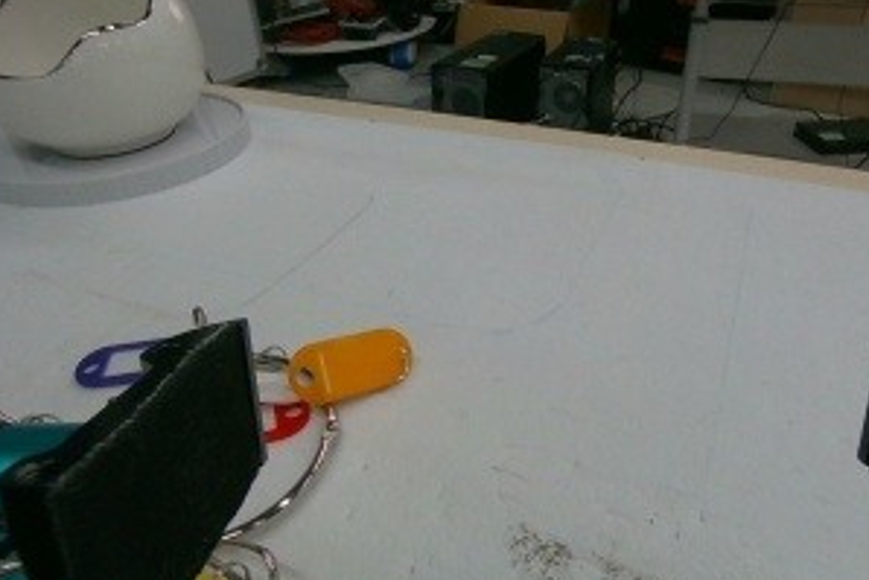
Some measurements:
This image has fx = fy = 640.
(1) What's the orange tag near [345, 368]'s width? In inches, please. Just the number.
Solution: 0.8
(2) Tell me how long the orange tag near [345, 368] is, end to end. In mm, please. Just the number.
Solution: 43
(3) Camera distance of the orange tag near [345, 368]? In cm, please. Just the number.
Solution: 22.5
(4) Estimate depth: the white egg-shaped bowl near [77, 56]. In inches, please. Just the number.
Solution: 13.1
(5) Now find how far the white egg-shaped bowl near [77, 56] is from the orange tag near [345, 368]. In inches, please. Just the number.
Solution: 10.0
